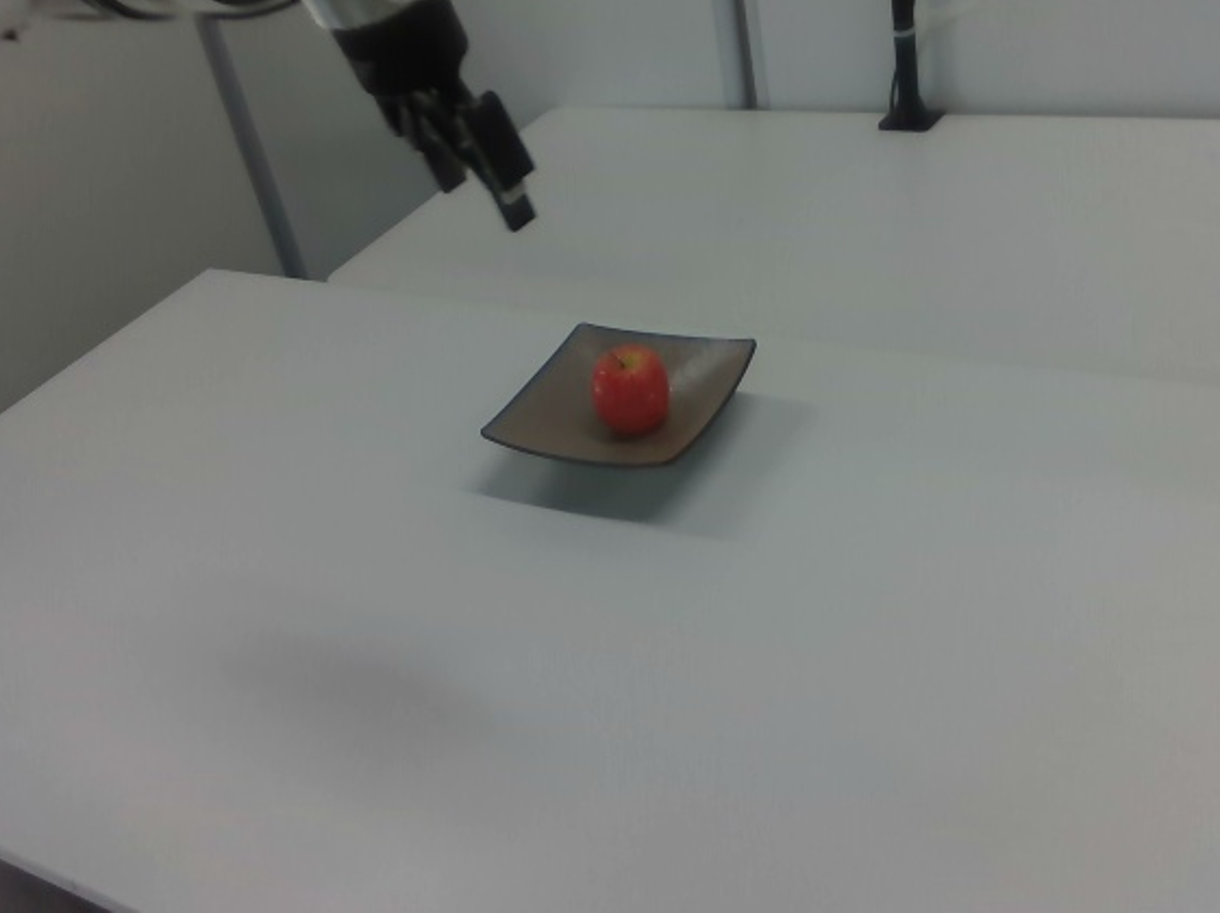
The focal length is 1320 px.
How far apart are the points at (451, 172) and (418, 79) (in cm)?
13.6
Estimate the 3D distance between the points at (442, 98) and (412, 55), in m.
0.035
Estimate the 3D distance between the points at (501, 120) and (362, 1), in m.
0.108
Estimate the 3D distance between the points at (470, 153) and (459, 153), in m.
0.007
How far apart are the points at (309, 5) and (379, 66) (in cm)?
5.3
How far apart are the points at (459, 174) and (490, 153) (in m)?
0.134
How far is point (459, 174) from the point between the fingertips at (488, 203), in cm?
4.4
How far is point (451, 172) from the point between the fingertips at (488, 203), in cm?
4.5
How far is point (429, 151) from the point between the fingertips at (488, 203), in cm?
5.6
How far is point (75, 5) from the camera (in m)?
0.725
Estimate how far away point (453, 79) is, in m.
0.822
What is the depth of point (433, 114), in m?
0.845
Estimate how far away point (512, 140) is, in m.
0.825
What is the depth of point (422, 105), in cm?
85.0
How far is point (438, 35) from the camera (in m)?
0.806
